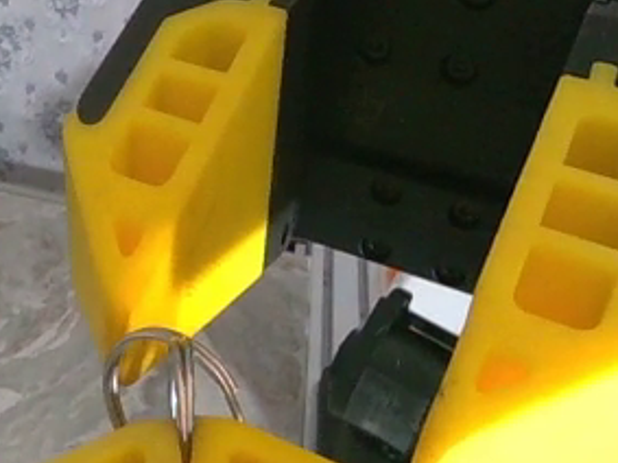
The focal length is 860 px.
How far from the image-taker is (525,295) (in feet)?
0.38

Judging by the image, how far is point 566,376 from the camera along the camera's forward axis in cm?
10.5

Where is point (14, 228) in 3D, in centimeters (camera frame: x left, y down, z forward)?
(24.5, -0.2, 69.1)

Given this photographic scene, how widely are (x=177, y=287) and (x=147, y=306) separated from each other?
11 millimetres

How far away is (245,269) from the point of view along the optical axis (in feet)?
0.54

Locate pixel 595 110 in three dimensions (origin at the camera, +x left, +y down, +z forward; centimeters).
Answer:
(-4.0, -1.7, 12.7)

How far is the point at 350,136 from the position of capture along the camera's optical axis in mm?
174

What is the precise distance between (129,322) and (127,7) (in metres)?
0.65

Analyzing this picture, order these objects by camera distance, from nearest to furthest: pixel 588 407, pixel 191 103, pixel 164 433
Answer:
pixel 164 433, pixel 588 407, pixel 191 103

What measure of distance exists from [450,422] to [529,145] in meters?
0.07

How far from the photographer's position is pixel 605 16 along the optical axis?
0.14 m

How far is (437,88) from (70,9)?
2.052 ft

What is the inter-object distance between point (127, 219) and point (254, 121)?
0.102 ft

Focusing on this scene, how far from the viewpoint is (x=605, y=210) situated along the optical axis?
4.72 inches

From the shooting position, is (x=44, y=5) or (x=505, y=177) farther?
(x=44, y=5)

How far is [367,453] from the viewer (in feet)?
1.65

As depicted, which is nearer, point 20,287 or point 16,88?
point 20,287

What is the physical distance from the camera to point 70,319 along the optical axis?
62.3cm

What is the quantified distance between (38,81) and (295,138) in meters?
0.65

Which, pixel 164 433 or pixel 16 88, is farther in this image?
pixel 16 88

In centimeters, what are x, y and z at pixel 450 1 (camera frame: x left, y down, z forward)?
(-2.4, -4.0, 15.2)

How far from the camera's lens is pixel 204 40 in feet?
0.46

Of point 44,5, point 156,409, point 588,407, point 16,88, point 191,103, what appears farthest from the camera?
point 16,88
